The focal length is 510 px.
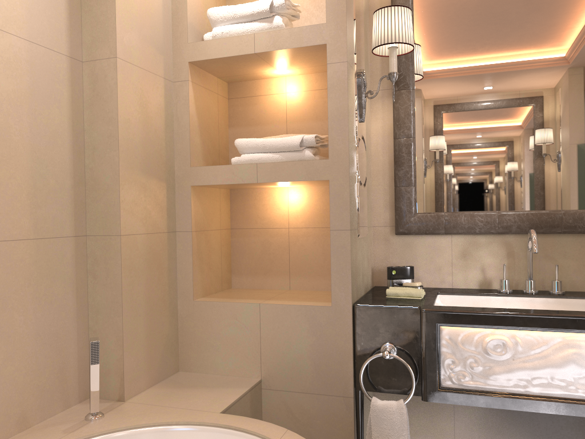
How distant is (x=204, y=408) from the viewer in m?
1.74

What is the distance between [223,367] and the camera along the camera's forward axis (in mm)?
2110

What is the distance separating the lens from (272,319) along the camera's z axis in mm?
2035

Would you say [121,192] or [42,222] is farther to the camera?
[121,192]

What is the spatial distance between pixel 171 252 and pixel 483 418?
1510 mm

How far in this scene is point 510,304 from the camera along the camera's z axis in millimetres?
2085

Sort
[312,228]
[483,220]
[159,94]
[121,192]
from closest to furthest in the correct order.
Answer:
[121,192] < [159,94] < [483,220] < [312,228]

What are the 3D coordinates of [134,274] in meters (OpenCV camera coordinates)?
(-0.59, 0.20, 1.89)

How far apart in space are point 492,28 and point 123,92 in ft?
5.16

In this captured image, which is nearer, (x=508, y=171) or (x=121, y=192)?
(x=121, y=192)

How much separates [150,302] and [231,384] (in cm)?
45

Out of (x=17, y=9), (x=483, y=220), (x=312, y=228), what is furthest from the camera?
(x=312, y=228)

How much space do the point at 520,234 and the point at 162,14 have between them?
5.84ft

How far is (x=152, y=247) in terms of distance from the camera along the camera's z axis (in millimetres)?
2004

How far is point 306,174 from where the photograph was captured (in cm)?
198

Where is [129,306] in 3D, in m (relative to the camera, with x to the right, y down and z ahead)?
(-0.60, 0.32, 1.86)

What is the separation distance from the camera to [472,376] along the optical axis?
177 cm

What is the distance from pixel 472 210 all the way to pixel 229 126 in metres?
1.21

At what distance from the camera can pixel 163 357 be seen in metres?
2.07

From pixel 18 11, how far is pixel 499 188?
1.93 meters

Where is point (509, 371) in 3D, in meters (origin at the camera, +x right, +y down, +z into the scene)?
(0.74, 0.52, 1.73)

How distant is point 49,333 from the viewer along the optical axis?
1697 millimetres

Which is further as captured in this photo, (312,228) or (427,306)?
(312,228)
